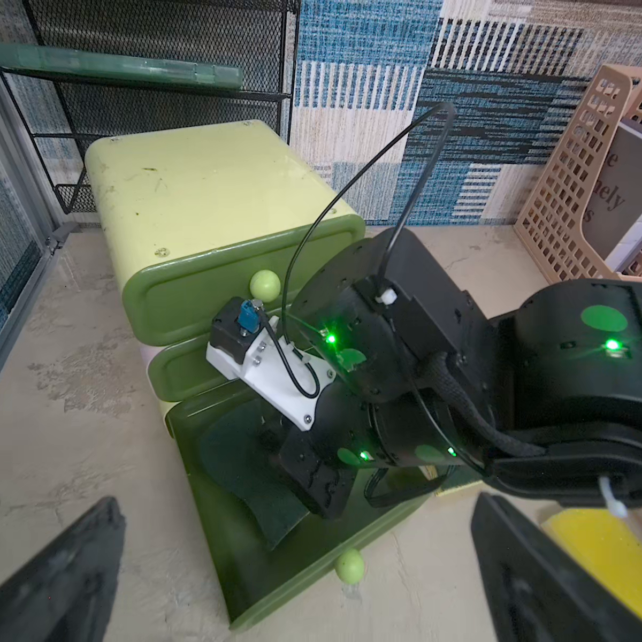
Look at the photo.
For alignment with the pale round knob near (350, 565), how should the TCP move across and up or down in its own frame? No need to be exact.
Right: 4 cm / down: 23 cm
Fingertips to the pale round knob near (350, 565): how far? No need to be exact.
Roughly 26 cm
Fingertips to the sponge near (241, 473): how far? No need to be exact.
Roughly 27 cm
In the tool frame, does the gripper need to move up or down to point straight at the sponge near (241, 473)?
Down
